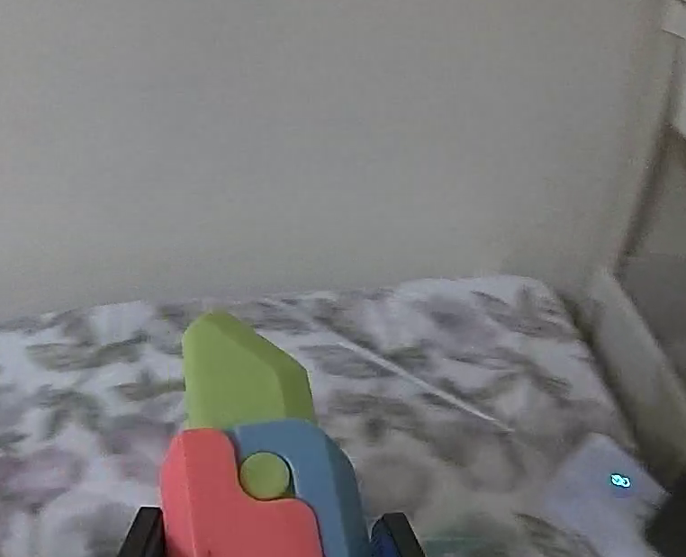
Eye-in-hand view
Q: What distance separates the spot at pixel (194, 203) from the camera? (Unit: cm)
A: About 40.5 centimeters.
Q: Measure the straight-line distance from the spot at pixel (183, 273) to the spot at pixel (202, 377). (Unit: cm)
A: About 32.5 centimeters.
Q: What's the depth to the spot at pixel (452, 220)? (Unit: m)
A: About 0.451 meters.
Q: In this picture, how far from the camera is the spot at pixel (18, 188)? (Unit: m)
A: About 0.366 meters.
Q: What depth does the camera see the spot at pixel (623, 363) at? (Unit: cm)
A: About 46.2 centimeters.
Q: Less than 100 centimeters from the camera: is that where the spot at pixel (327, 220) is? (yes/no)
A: Yes.
